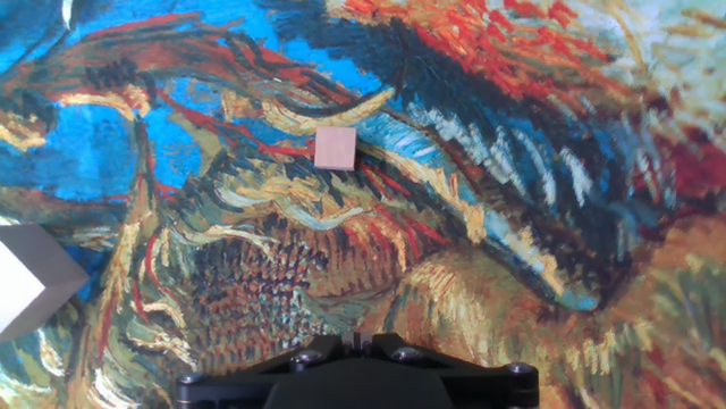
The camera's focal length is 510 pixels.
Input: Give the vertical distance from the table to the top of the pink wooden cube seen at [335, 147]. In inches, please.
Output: about 1in
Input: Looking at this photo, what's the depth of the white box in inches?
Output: about 14in
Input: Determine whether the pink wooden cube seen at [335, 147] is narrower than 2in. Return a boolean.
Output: true
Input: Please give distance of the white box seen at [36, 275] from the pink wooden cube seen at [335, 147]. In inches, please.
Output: about 9in
